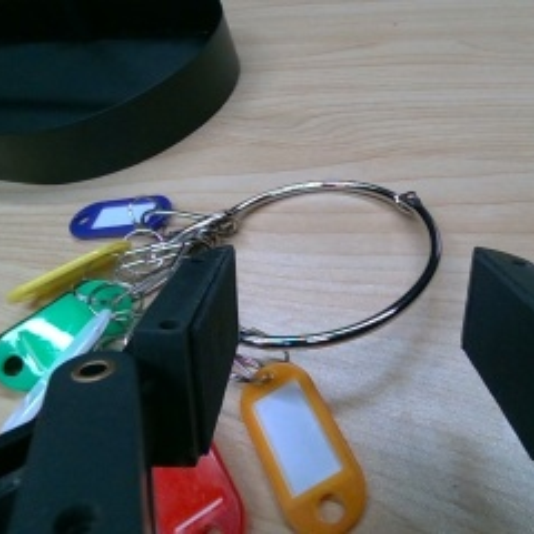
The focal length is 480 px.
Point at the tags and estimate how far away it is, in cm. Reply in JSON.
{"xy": [299, 434], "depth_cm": 12.7}
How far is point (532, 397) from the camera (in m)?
0.08
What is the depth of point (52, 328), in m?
0.16
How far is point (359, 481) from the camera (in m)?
0.12
